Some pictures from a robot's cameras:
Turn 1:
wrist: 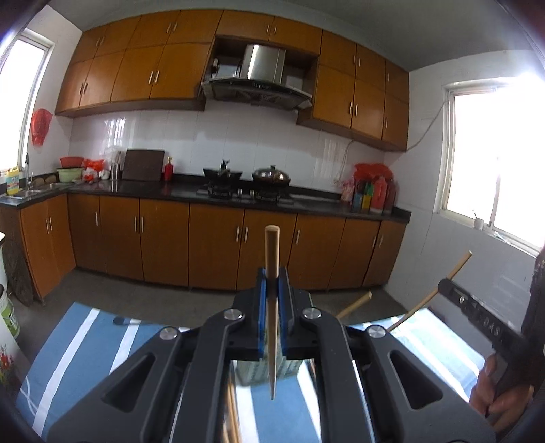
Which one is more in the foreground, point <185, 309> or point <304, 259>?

point <185, 309>

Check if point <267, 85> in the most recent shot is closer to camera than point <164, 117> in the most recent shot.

yes

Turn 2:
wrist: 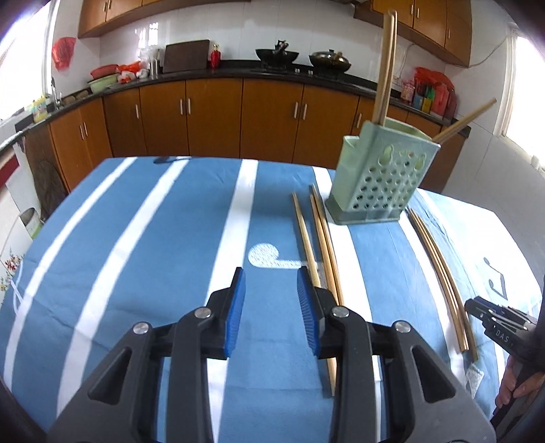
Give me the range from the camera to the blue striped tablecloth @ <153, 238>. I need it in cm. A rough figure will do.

22 centimetres

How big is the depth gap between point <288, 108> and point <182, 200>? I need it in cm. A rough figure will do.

92 centimetres

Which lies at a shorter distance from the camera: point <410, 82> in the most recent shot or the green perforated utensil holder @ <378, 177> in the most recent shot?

the green perforated utensil holder @ <378, 177> in the most recent shot

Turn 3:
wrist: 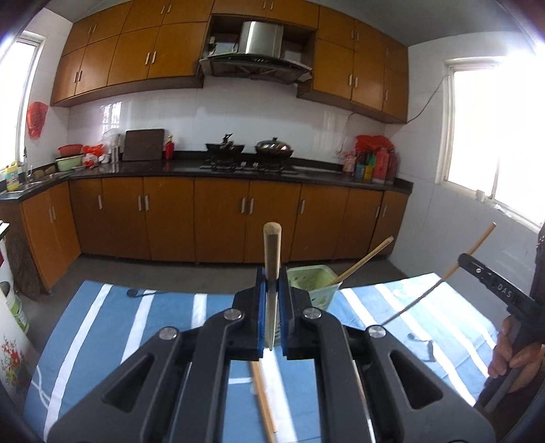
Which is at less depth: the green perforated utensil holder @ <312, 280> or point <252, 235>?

the green perforated utensil holder @ <312, 280>

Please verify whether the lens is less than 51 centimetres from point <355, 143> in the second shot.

yes

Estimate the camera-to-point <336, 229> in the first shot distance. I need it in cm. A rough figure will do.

159 centimetres

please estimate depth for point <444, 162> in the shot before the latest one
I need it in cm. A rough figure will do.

133 centimetres

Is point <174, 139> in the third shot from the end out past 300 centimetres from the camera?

no

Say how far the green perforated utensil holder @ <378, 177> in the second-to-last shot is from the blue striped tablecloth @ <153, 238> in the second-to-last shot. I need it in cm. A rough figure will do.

28 centimetres

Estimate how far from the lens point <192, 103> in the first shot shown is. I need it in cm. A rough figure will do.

141 centimetres

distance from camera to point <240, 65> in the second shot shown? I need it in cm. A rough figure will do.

138 centimetres

